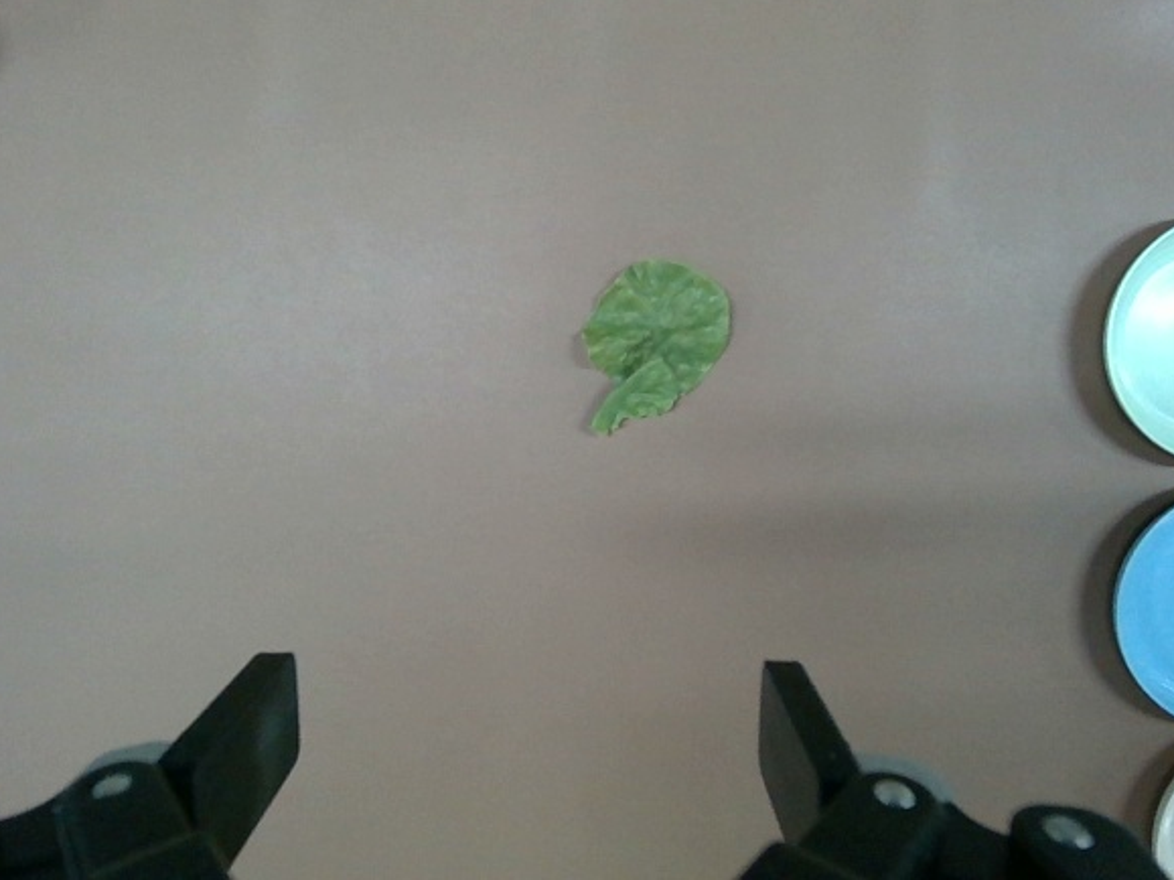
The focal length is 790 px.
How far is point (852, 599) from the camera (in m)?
0.636
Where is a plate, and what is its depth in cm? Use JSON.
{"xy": [1166, 311], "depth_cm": 61.0}
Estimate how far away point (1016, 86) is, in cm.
61.3
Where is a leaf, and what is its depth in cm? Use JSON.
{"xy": [657, 331], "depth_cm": 62.1}
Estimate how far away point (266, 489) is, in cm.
63.6
